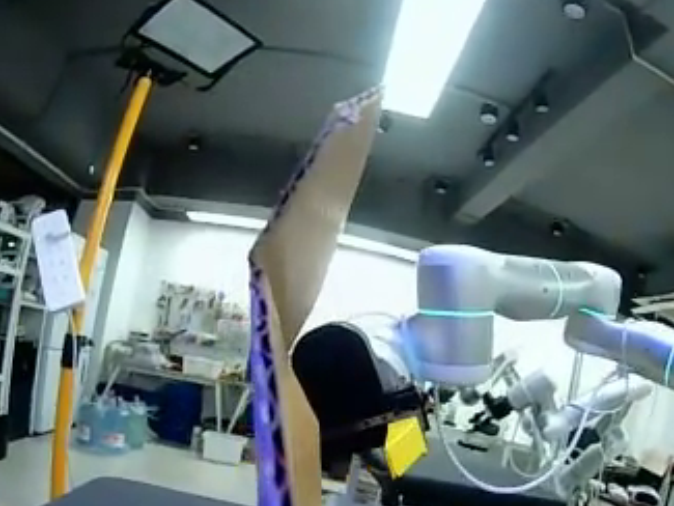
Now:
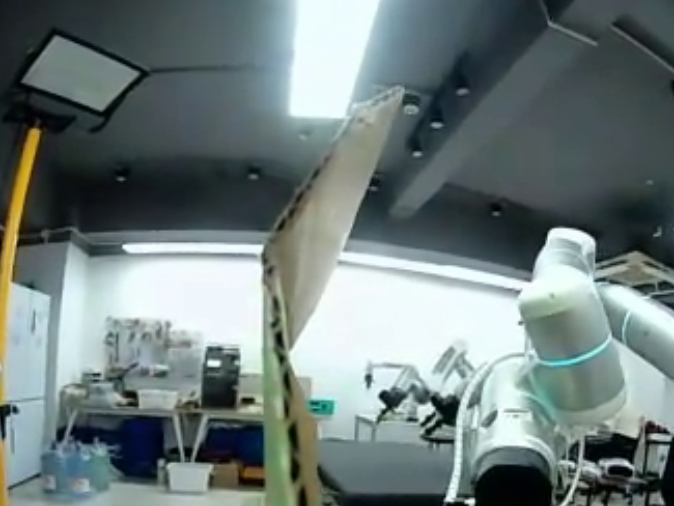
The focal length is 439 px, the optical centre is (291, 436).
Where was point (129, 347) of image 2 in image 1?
[180, 313]
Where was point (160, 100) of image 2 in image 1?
[253, 76]
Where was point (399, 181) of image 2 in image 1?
[467, 187]
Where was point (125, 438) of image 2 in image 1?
[164, 401]
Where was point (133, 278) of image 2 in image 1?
[192, 246]
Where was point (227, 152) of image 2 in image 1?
[302, 135]
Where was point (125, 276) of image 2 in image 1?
[184, 243]
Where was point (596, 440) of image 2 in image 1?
[622, 472]
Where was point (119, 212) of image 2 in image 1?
[188, 179]
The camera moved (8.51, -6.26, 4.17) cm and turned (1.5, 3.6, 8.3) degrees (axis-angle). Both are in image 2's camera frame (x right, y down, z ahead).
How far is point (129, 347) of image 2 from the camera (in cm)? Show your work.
Match in image 1: (180, 313)
Lens distortion: too large to triangulate
Depth ~ 468.3 cm
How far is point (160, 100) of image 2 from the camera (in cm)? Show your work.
Match in image 1: (253, 76)
Lens distortion: too large to triangulate
Depth ~ 266.9 cm
